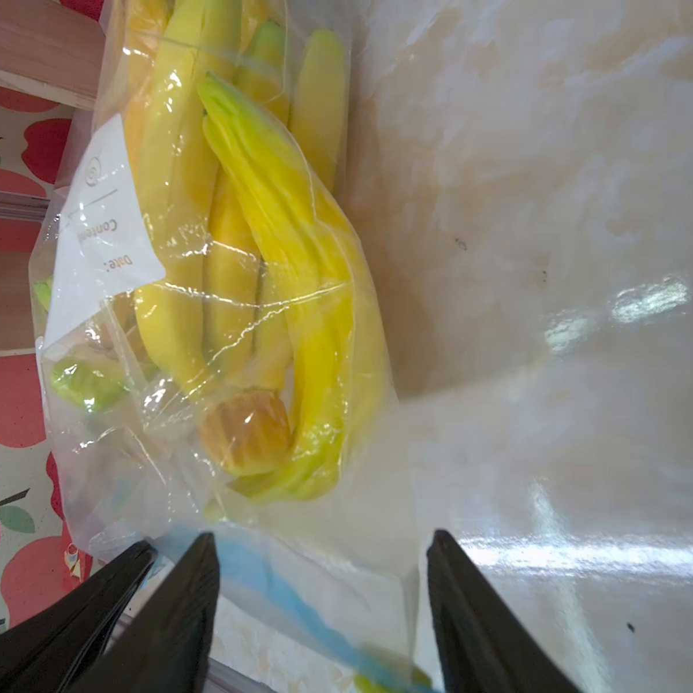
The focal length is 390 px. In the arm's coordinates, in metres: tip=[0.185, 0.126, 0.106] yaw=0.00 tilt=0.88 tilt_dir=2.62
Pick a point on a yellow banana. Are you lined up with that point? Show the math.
Yellow banana: at (175, 171)
Where the gripper would land if lowered vertically: (490, 452)
Gap right in the picture ≈ -0.080 m
Gap up in the picture ≈ 0.104 m
Picture right, in the arm's axes = (cos(yaw), sin(yaw)) = (cos(0.00), sin(0.00)) = (1.000, 0.000)
Picture up, in the arm's axes = (-sin(yaw), cos(yaw)) = (0.000, 1.000)
Move = gap right × picture right + gap up × picture up = -0.080 × (1.000, 0.000) + 0.104 × (0.000, 1.000) = (-0.080, 0.104) m
Goal = tip + move = (0.185, 0.126) + (-0.080, 0.104) = (0.105, 0.230) m
Length of the move = √((-0.080)² + 0.104²) = 0.131 m
Lined up (within 0.02 m)? 0.131 ≥ 0.02, so no
